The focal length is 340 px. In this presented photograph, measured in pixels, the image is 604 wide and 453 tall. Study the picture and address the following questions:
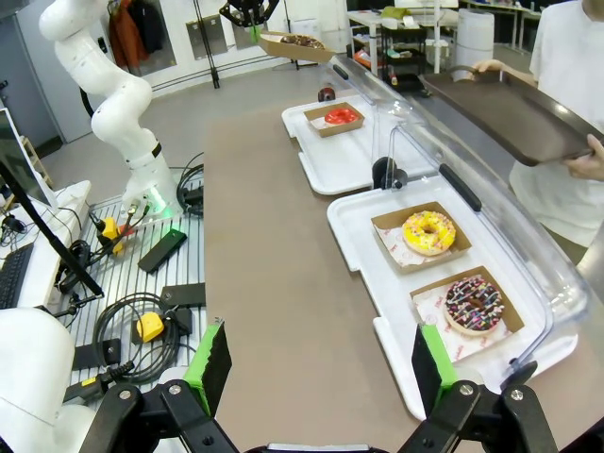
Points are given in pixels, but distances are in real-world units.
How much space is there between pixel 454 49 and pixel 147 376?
385.9 centimetres

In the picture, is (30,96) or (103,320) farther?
(30,96)

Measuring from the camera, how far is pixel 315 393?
0.446 metres

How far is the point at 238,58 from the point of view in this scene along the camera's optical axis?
4.074 metres

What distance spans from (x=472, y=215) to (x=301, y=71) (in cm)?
381.2

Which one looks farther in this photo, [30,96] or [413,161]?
[30,96]

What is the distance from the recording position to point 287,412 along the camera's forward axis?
0.429m

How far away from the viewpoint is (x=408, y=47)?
3212mm

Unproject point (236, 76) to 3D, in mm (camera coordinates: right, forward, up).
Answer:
(-869, 4088, 2054)

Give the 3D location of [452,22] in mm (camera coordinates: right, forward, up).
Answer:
(1623, 2954, 2301)

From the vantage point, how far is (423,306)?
1.668 ft

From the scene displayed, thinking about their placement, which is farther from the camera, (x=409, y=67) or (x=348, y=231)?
(x=409, y=67)

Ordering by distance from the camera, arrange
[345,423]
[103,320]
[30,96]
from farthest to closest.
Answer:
[30,96]
[103,320]
[345,423]

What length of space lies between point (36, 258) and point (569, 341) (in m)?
1.348

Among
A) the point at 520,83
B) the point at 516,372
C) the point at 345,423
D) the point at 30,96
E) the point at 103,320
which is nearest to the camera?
the point at 516,372

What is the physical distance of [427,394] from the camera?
10.9 cm

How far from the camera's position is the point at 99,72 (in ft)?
2.268

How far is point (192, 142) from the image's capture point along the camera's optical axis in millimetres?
2878

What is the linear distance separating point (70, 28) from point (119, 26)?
11.841 feet

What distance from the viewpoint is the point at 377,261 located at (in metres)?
0.584

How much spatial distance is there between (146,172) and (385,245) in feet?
2.362

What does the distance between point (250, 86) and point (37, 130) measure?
2.965 meters

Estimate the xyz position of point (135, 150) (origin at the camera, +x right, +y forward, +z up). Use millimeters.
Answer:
(-474, 870, 237)
